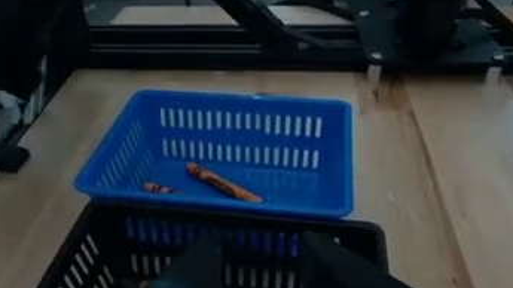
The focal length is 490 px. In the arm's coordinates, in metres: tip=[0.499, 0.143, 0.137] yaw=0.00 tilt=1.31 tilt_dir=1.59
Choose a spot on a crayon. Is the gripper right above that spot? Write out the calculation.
Crayon: pixel (205, 175)
Where the gripper would land: below the image
Offset right in the image ≈ -0.022 m
Offset up in the image ≈ 0.199 m
Image right, in the arm's axes = (cos(yaw), sin(yaw)) = (cos(0.00), sin(0.00)) = (1.000, 0.000)
Image up, in the arm's axes = (-sin(yaw), cos(yaw)) = (0.000, 1.000)
Move = offset right · image right + offset up · image up = -0.022 · (1.000, 0.000) + 0.199 · (0.000, 1.000) = (-0.022, 0.199) m
New position = tip + move = (0.499, 0.143) + (-0.022, 0.199) = (0.477, 0.342) m
Length of the move = √((-0.022)² + 0.199²) = 0.200 m
Lined up (within 0.02 m)? 0.200 ≥ 0.02, so no
